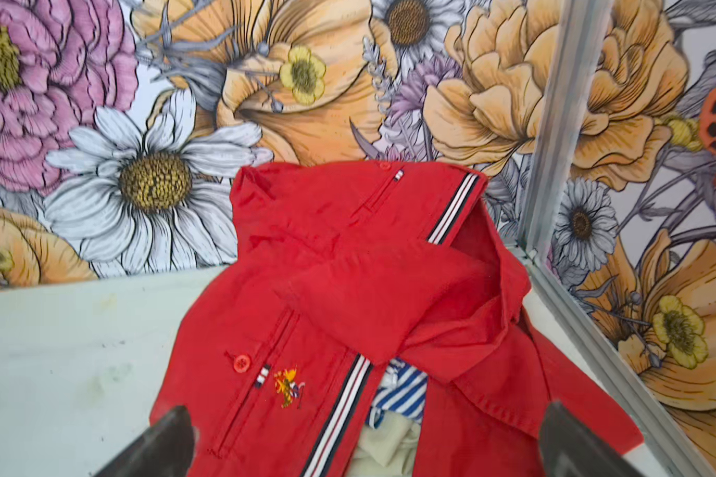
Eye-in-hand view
<question>left or right for the striped garment at (399,387)</question>
<answer>Right</answer>
<question>How far left or right should I steer the arm to line up with the cloth at (389,444)? I need it in cm. No need to be exact. Don't use digits.</question>
<answer>Two centimetres right</answer>
<question>Tell me whether the cloth at (389,444) is above or below the gripper axis in the wrist view, and how far. I need it in cm. No need to be exact. Don't use digits.</question>
<answer>Nineteen centimetres down</answer>
<question>Looking at this photo, what's the depth of the striped garment at (399,387)? I need it in cm. No need to be exact. Don't use digits.</question>
<answer>Thirty centimetres</answer>
<question>What forward advance puts the fingertips level with the cloth at (389,444)? I need it in cm. No need to be exact. Don't use digits.</question>
<answer>Eleven centimetres</answer>
